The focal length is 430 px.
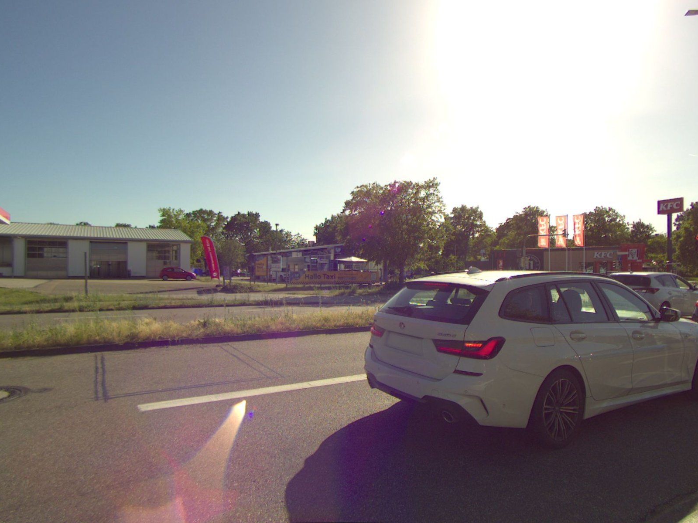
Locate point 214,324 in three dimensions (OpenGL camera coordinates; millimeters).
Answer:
(-2704, -1220, -8607)

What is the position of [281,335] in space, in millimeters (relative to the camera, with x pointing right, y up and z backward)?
(-1395, -1463, -8845)

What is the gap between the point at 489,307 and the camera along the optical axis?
11.6 ft

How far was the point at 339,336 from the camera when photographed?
9.00 meters

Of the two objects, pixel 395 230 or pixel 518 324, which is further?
pixel 395 230

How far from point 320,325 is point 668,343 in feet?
21.1

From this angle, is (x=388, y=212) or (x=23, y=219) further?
(x=23, y=219)

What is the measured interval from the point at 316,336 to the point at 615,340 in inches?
229

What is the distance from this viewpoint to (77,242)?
48549 mm

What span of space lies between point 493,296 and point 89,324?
736cm

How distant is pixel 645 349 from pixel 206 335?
695cm

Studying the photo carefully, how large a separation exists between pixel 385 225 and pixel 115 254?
36.5 m

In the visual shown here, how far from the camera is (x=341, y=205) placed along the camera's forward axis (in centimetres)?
3186

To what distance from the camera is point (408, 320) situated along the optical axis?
373 cm

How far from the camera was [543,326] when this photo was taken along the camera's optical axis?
3.69 metres

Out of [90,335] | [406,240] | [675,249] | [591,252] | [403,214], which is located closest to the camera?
[90,335]

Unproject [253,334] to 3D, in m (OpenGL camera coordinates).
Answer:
(-1.96, -1.43, -8.81)

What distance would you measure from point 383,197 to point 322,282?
8.85 m

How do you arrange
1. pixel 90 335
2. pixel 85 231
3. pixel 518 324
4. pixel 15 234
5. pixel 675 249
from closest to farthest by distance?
pixel 518 324 < pixel 90 335 < pixel 15 234 < pixel 85 231 < pixel 675 249

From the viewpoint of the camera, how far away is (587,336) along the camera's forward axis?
391cm

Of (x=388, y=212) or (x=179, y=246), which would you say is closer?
(x=388, y=212)

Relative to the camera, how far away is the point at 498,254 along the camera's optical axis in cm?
7825

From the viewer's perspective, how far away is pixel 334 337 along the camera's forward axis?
8.86 m
